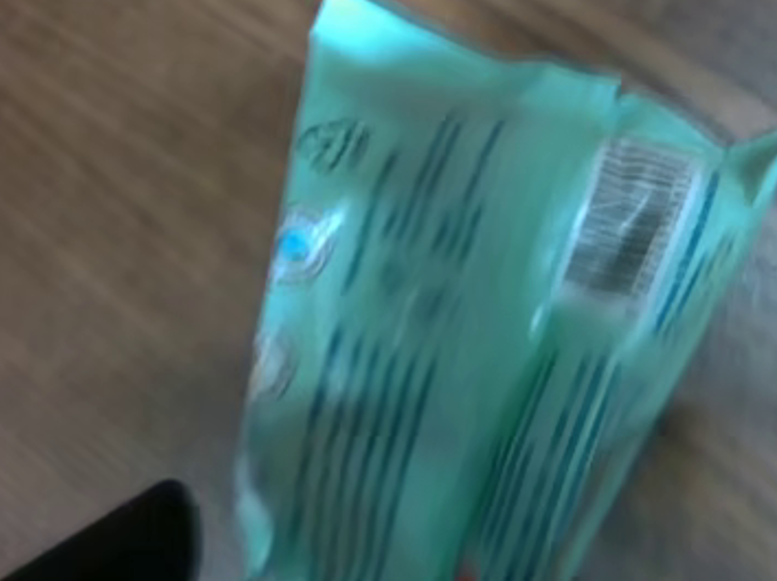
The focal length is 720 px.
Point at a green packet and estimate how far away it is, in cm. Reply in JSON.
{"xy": [521, 215], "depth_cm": 10.4}
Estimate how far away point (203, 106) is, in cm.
13.6
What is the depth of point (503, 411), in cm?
10.1
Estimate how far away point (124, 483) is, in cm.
14.2
